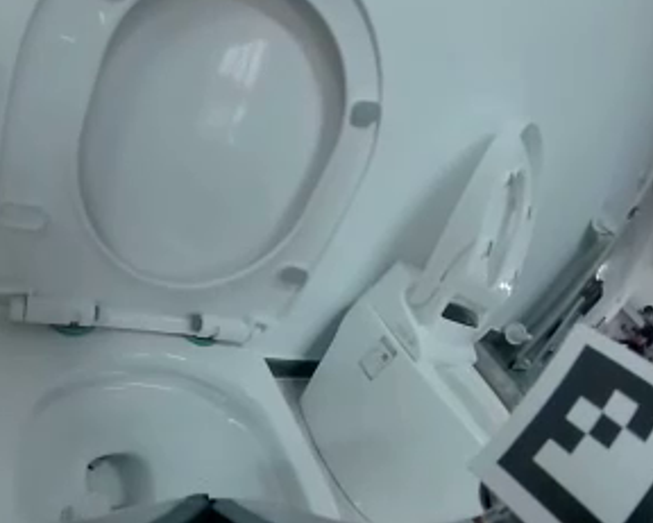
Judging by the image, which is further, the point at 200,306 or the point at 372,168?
the point at 372,168

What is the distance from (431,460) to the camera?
734 mm

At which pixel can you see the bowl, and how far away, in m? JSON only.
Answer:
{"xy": [125, 435], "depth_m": 0.364}

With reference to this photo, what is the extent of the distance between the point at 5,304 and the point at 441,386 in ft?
2.743

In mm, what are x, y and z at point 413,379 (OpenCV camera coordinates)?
(209, 260, 786)

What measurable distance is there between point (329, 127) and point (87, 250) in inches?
10.81

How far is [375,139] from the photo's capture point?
0.408m

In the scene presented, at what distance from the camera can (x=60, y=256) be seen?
245 millimetres

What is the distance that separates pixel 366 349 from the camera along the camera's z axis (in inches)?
35.02

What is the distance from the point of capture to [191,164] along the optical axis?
30.6 cm

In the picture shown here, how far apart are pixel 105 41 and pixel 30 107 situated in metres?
0.074

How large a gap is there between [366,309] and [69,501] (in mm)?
809

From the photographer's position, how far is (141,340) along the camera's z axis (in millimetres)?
349

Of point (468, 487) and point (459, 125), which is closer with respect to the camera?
point (468, 487)

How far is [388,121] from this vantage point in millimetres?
744

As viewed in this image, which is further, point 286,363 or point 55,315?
point 286,363

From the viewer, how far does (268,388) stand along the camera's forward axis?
427 millimetres

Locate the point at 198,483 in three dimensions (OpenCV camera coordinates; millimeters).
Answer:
(-155, 299, 374)
